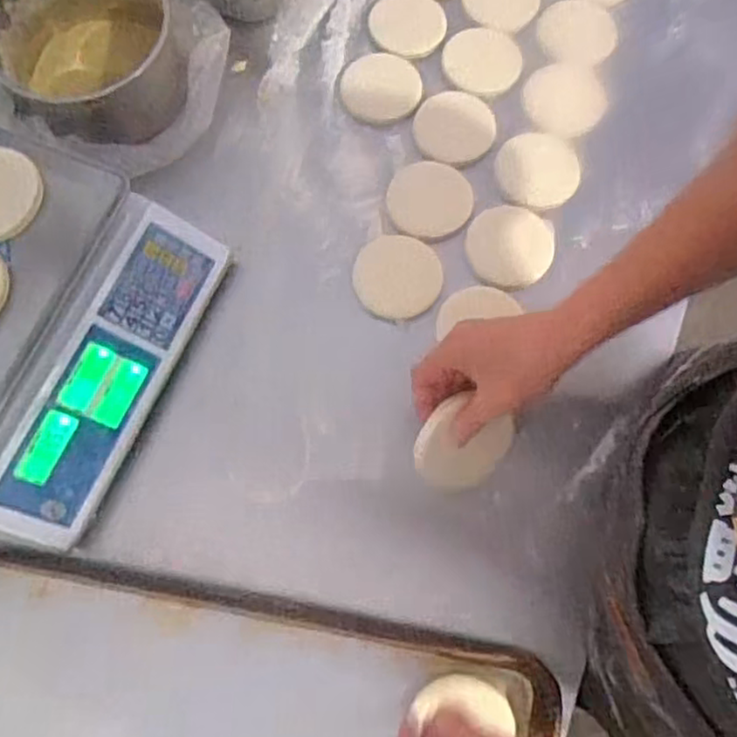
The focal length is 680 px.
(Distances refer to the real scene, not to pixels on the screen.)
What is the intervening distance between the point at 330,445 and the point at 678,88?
61.9cm

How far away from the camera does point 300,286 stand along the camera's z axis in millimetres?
743

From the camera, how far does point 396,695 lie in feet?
2.183

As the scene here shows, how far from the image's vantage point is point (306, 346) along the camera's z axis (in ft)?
2.382

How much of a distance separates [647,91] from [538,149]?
0.179 metres

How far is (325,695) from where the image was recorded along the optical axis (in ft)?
2.199

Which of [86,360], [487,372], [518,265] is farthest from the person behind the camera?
[518,265]

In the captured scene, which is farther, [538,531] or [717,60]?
[717,60]

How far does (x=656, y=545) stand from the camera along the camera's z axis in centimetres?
45.7

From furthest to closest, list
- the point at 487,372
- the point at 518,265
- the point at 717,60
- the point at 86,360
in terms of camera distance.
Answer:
1. the point at 717,60
2. the point at 518,265
3. the point at 86,360
4. the point at 487,372

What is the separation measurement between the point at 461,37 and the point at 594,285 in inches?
17.55

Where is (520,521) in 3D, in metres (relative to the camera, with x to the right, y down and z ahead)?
(0.162, 0.158, 0.718)

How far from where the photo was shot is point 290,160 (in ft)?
2.538

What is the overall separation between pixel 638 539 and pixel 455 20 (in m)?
0.646

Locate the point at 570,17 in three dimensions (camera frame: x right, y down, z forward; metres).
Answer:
(0.255, -0.443, 0.802)

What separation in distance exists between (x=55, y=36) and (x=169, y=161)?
0.670ft

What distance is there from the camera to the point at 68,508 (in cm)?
65.9

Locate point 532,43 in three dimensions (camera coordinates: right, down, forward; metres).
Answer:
(0.204, -0.405, 0.796)

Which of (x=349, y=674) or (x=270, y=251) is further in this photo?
(x=270, y=251)

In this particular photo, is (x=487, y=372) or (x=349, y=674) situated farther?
(x=349, y=674)

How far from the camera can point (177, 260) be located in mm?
689

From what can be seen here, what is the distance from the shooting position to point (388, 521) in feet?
2.398

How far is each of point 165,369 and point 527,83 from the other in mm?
538
